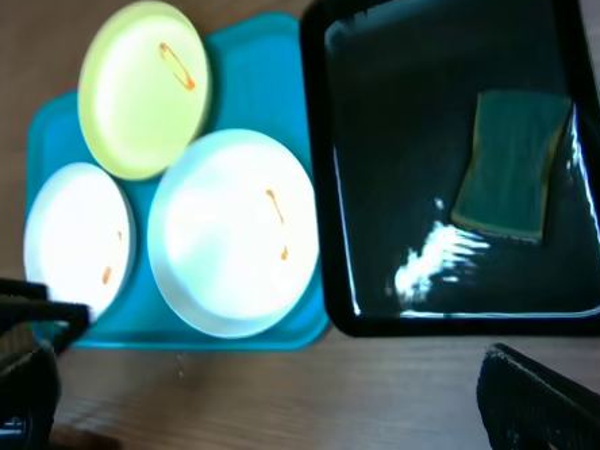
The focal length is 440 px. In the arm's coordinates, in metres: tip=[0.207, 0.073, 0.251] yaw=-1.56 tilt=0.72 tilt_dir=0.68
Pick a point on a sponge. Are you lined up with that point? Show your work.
Sponge: at (514, 160)
Where the gripper would land if lowered vertically: (435, 289)
Gap right in the image: about 0.055 m
Gap up in the image: about 0.087 m
Image right, in the arm's axes = (cos(yaw), sin(yaw)) = (cos(-1.56), sin(-1.56)) = (0.011, -1.000)
Image up, in the arm's axes = (-sin(yaw), cos(yaw)) = (1.000, 0.011)
Move = gap right * image right + gap up * image up = 0.055 * (0.011, -1.000) + 0.087 * (1.000, 0.011) = (0.088, -0.054) m
New position = tip + move = (0.207, 0.073) + (0.088, -0.054) = (0.295, 0.019) m
Distance to move = sqrt(0.088^2 + (-0.054)^2) = 0.103 m
Lined up (within 0.02 m)? 0.103 >= 0.02, so no
